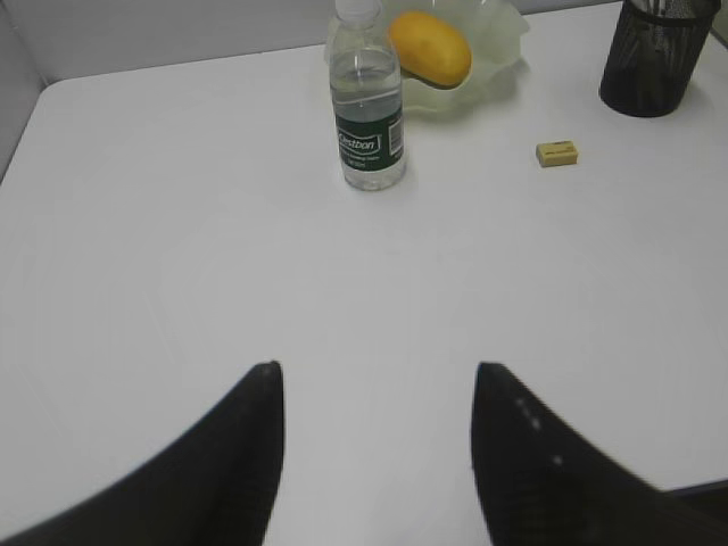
* **depth to the point at (212, 436):** 87 millimetres.
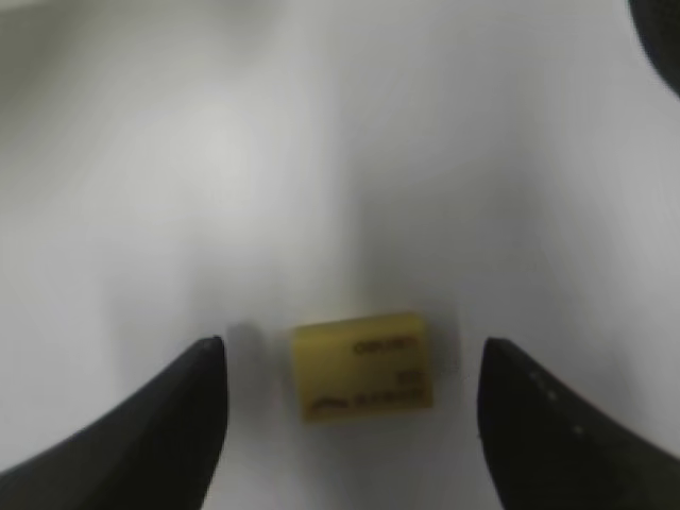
* **depth to the eraser located at (363, 364):** 123 millimetres.
